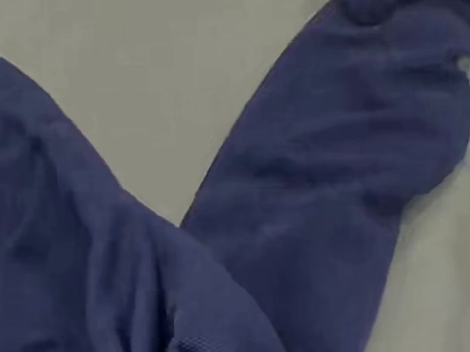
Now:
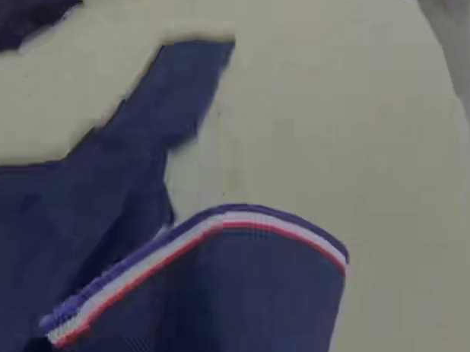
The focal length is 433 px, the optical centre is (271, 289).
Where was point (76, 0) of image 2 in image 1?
out of view
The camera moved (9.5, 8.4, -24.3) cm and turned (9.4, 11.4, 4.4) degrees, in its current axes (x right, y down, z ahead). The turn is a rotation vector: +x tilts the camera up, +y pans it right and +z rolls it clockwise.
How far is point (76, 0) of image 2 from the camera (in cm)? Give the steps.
Same point in image 1: out of view, so can't triangulate
Estimated depth ≈ 71.1 cm
